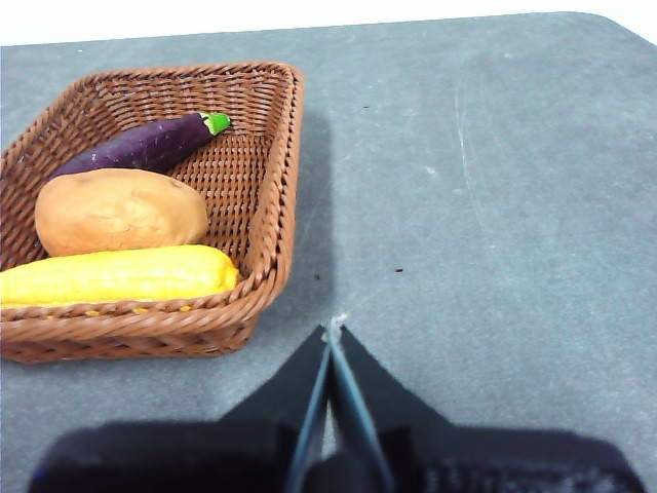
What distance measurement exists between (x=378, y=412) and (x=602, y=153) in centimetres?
39.4

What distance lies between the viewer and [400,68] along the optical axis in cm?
55.0

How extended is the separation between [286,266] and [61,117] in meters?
0.251

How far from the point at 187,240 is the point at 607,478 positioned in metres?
0.245

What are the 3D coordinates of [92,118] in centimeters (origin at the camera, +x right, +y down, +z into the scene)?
(-19.9, -10.3, 38.0)

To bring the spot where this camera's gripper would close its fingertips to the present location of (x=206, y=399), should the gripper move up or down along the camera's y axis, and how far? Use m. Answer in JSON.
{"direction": "down", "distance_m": 0.052}

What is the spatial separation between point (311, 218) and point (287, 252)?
122mm

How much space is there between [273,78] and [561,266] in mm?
269

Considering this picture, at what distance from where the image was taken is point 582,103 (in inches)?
18.19

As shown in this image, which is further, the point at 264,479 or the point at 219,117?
the point at 219,117

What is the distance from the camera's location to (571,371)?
24.2cm

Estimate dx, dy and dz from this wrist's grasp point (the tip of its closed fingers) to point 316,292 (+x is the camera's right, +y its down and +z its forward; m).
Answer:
(-0.012, 0.003, 0.154)

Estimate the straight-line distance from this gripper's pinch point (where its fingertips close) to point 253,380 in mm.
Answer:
126

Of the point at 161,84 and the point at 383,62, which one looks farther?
the point at 383,62

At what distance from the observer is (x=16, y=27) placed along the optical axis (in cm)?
64.6

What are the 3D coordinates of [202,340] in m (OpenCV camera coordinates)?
(-0.065, 0.046, 0.224)

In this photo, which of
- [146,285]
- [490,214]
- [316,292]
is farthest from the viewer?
[490,214]

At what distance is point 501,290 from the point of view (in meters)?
0.284

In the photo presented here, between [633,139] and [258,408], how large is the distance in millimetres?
444

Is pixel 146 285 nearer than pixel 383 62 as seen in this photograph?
Yes

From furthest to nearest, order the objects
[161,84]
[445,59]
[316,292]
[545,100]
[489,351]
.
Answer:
1. [445,59]
2. [545,100]
3. [161,84]
4. [316,292]
5. [489,351]

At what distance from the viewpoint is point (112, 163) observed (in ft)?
1.013

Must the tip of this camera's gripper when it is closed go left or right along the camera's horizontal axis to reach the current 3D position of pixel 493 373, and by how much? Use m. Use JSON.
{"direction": "right", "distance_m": 0.082}

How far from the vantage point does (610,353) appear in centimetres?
24.9

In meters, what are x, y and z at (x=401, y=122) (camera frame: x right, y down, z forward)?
(0.063, -0.119, 0.449)

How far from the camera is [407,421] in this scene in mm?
79

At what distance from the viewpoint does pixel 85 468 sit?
0.169 ft
